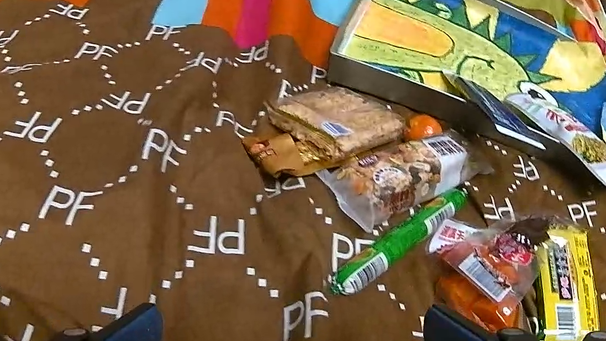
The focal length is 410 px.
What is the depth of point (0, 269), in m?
0.170
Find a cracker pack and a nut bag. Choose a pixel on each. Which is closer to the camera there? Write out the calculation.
Cracker pack: at (334, 119), depth ~ 29.9 cm
Nut bag: at (401, 175), depth ~ 26.9 cm
Compare the depths: 26.9 < 29.9
Closer: nut bag
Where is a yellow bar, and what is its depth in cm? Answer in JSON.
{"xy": [566, 280], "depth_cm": 24.6}
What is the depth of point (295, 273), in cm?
23.0
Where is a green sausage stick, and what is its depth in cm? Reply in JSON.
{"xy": [396, 241], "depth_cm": 25.2}
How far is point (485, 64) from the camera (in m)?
0.426
